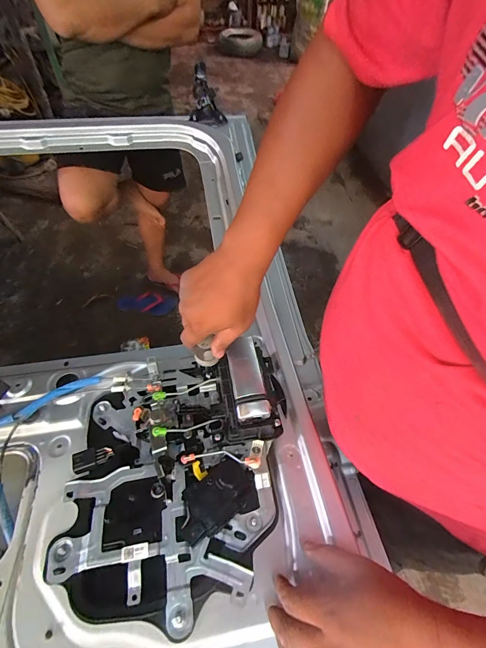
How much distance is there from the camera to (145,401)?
522mm

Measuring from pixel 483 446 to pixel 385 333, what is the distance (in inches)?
3.88

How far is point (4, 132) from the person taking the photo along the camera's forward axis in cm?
83.5

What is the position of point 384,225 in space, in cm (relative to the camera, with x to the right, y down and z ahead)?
(12.4, -8.6, 29.4)

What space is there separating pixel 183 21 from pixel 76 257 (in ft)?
3.973

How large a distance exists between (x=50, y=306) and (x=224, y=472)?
150.6 cm

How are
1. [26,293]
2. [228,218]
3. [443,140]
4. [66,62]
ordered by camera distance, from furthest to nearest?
[26,293], [66,62], [228,218], [443,140]

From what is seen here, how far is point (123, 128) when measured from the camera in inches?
34.51

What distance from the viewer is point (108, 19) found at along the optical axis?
84.3 centimetres

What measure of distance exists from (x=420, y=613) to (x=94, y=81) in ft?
4.362

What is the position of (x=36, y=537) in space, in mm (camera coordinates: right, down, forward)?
(-259, 267, 421)

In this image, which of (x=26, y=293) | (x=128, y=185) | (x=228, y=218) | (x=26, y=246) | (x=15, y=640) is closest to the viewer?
(x=15, y=640)

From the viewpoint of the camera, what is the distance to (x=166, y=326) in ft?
5.457

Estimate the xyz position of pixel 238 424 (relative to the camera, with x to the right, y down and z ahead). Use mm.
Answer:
(-6, 129, 434)

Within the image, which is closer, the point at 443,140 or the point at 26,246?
the point at 443,140

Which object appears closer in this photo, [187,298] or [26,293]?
[187,298]

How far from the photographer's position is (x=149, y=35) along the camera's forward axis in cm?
94.5

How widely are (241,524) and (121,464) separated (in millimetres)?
182

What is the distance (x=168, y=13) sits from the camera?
37.19 inches

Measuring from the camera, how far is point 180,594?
381 mm

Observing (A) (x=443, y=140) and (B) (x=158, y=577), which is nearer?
(A) (x=443, y=140)

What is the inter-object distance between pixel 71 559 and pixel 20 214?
214.0 centimetres

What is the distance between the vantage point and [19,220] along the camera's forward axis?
1.937 metres
